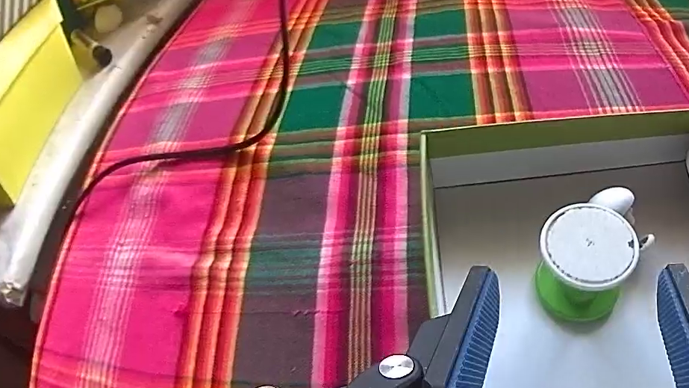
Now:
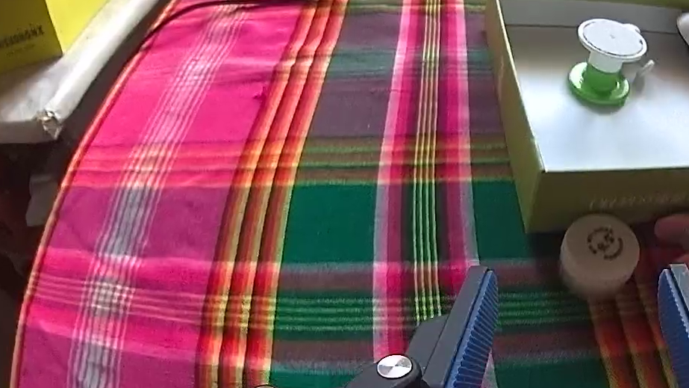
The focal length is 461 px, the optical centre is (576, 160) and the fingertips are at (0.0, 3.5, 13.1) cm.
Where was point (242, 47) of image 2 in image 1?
[163, 229]
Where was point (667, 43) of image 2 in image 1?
[674, 185]
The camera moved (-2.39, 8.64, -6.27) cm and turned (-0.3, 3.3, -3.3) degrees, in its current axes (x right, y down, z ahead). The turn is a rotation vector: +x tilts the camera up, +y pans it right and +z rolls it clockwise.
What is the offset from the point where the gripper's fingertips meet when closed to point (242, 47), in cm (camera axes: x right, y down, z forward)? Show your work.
Match in image 1: (163, 229)
Lens distortion: too large to triangulate
Depth by eye ≈ 20.8 cm
Right of the camera ≈ -19.1 cm
Down from the camera ≈ -6.5 cm
From the fingertips = (right, down, depth) − fingertips = (-19.1, -6.5, 20.8) − (0.0, 3.5, 13.1) = (-19.1, -10.0, 7.7) cm
Would the fingertips close on that exact spot? no
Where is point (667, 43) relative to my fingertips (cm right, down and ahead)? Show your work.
Match in image 1: (674, 185)
Lens distortion: small
Corrected for the turn = (674, 185) rotated by (0.3, -3.3, 3.3) degrees = (645, 187)
Shift in y = 187 − 43 = 144 px
Pixels from centre = 187 − 160 = 27 px
Depth = (focal length × move down − pixels from centre × move ahead) ÷ shift = (461 × 8.64 − 27 × (-6.27)) ÷ 144 = (3983.04 − (-169.29)) ÷ 144 = 4152.33 ÷ 144 = 28.8 cm
Right of the camera ≈ 5.9 cm
Down from the camera ≈ -7.5 cm
From the fingertips = (right, down, depth) − fingertips = (5.9, -7.5, 28.8) − (0.0, 3.5, 13.1) = (5.9, -11.0, 15.7) cm
Would the fingertips close on that exact spot? no
